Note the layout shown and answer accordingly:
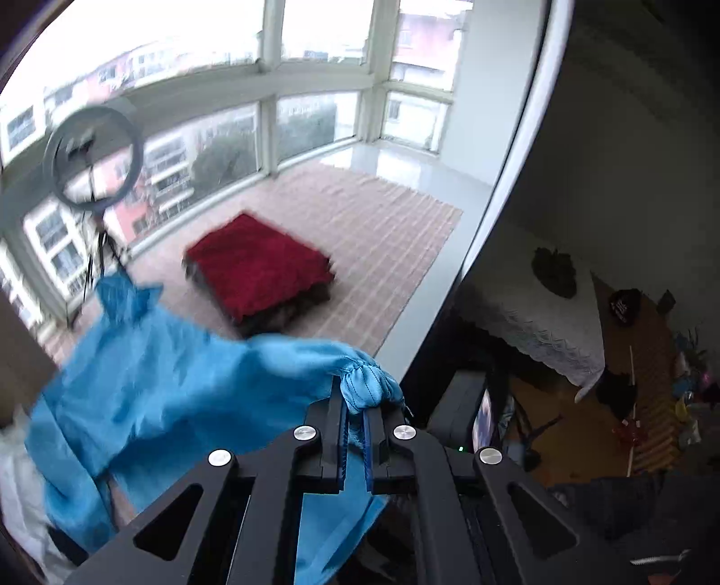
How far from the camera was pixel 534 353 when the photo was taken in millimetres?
822

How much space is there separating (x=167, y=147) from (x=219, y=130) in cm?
18.8

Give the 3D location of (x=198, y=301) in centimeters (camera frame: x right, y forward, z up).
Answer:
(-33.4, 52.0, 0.4)

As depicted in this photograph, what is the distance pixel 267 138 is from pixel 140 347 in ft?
2.585

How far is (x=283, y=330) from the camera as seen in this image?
49.2 centimetres

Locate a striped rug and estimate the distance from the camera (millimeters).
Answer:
(374, 225), 741 millimeters

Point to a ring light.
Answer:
(97, 160)

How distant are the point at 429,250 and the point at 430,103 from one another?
0.912 meters

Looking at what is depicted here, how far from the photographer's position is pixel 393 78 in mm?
1037

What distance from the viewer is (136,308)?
1.415ft

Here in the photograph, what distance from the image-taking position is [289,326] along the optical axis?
498mm

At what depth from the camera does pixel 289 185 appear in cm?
87.3

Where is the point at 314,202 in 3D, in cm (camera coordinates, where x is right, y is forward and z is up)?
(-12.8, 80.2, 30.8)

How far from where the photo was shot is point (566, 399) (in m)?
0.872

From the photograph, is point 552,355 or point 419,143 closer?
point 552,355

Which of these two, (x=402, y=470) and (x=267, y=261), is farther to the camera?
(x=267, y=261)

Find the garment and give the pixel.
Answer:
[149, 374]

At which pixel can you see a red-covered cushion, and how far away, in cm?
(261, 266), 49.3 cm

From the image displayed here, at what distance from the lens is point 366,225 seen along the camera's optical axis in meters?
0.738

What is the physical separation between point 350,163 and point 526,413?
1206mm

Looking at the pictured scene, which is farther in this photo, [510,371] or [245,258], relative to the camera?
[510,371]
